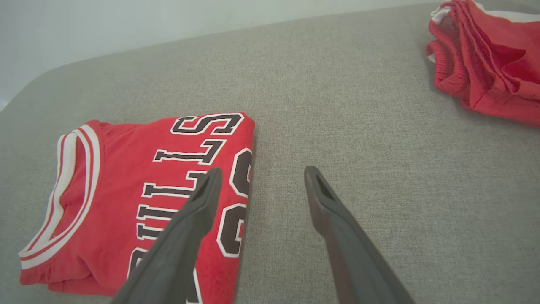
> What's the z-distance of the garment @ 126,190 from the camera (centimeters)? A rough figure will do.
19
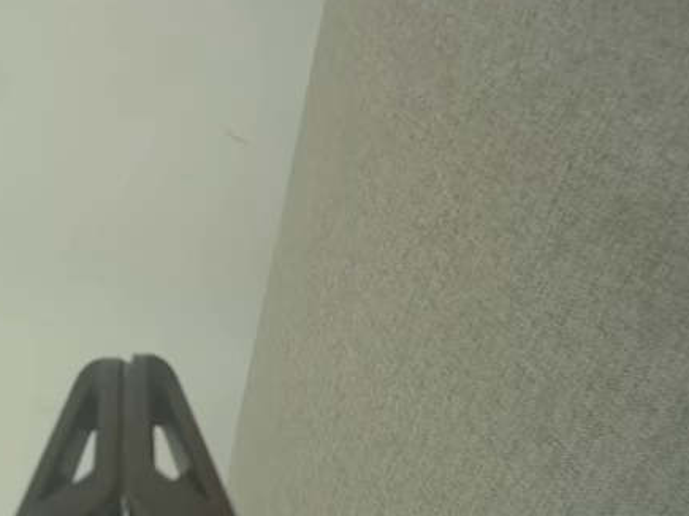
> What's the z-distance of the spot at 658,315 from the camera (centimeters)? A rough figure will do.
20
